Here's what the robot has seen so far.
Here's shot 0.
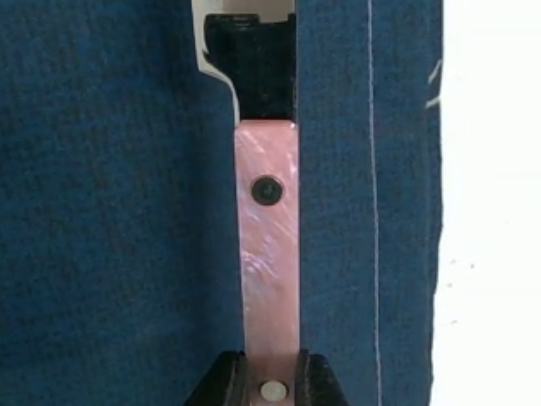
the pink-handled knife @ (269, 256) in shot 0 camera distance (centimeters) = 13.0
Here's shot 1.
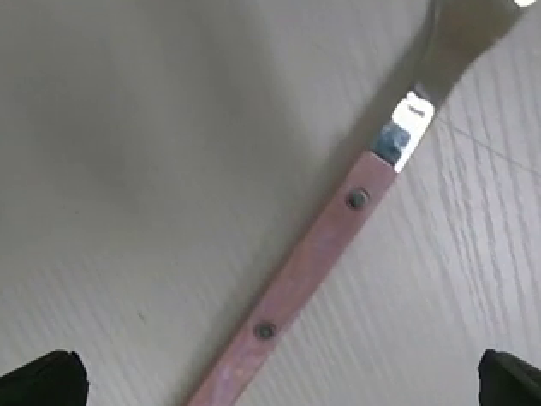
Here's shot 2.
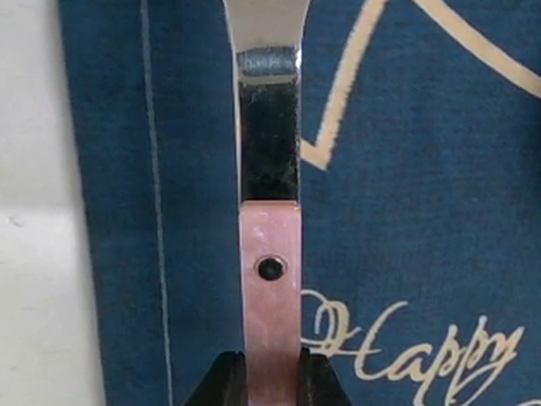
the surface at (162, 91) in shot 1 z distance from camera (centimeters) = 17.7
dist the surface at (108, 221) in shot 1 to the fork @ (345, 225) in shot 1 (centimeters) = 6.5
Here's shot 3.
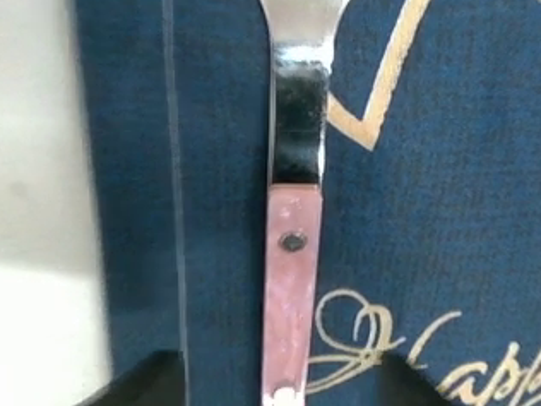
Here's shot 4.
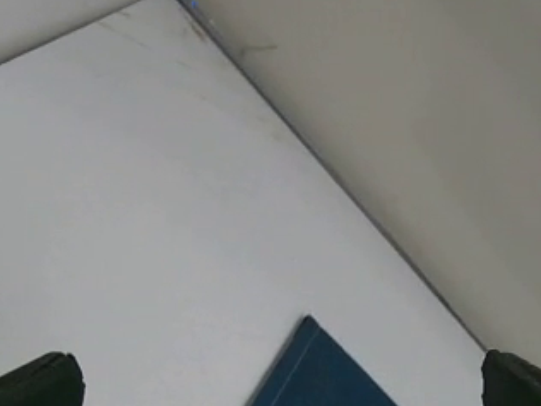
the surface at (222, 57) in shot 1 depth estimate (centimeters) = 17.6
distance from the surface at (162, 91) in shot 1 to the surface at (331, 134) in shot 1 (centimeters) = 4.5
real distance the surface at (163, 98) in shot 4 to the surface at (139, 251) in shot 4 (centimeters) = 18.7
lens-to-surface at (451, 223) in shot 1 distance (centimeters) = 19.4
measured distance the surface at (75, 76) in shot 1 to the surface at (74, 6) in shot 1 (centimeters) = 1.6
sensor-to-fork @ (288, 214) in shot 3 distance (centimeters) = 14.7
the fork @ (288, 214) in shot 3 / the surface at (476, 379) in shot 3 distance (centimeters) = 7.6
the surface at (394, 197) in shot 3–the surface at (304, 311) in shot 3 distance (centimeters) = 3.5
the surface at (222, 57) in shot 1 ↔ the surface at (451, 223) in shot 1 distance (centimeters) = 8.0
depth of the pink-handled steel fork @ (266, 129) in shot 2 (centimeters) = 11.6
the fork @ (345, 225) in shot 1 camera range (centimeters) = 18.8
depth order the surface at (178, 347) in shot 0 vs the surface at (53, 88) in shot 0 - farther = surface at (178, 347) in shot 0
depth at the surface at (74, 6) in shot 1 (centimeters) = 17.0
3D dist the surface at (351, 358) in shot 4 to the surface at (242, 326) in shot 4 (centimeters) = 13.5
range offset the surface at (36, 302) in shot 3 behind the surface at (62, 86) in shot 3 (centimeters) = 2.4
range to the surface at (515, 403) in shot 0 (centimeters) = 23.7
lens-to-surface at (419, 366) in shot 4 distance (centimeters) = 74.0
